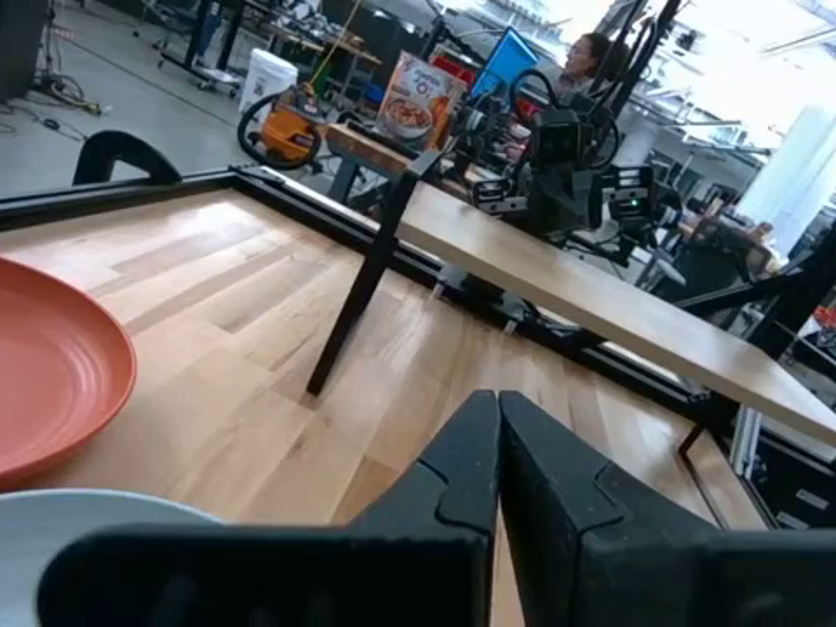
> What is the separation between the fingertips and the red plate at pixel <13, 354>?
I'd put it at 13.1 in.
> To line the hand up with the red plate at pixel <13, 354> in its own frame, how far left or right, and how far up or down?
It's 10.3 in to the left and 2.9 in down in the gripper's frame.
